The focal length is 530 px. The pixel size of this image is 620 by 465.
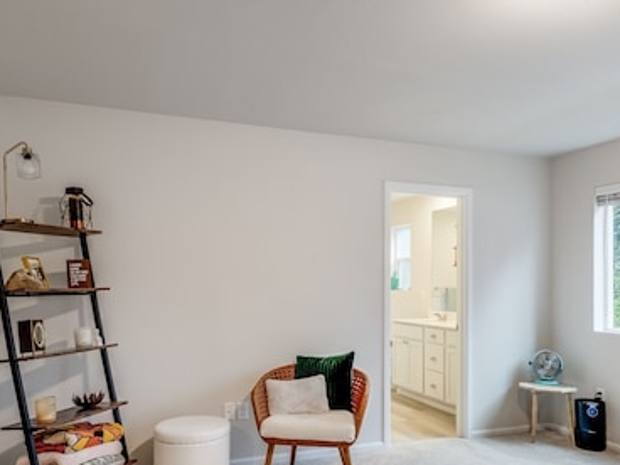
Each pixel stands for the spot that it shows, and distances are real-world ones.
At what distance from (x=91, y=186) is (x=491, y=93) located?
2.50 meters

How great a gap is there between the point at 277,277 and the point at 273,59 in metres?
1.58

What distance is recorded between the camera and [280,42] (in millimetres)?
2543

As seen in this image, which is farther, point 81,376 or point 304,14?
point 81,376

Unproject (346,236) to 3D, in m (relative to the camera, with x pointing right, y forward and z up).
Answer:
(0.27, 3.99, -0.04)

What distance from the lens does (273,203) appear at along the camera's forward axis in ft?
12.5

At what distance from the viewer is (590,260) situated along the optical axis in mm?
4305

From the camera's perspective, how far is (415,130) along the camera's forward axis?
392 centimetres

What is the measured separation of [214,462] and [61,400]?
1.05 metres

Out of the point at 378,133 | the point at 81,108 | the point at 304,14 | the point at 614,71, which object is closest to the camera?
the point at 304,14

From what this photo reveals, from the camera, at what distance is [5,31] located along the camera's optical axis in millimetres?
2426

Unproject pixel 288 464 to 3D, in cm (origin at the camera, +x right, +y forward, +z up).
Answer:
(-15, 352, -162)

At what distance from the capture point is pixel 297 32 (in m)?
2.44

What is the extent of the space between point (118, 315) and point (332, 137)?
1.99m

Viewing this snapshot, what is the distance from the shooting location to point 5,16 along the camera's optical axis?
2300 millimetres

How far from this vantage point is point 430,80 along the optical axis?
2.97 metres

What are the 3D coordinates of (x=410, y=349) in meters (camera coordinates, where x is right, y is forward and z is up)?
(1.09, 5.64, -1.29)

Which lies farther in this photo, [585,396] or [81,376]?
[585,396]

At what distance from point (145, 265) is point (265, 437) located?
4.43ft

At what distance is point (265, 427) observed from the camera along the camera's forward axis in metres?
3.06

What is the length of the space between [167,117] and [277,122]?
73cm

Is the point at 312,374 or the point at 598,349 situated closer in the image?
the point at 312,374

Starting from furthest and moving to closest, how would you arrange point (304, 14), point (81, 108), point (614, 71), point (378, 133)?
point (378, 133) → point (81, 108) → point (614, 71) → point (304, 14)
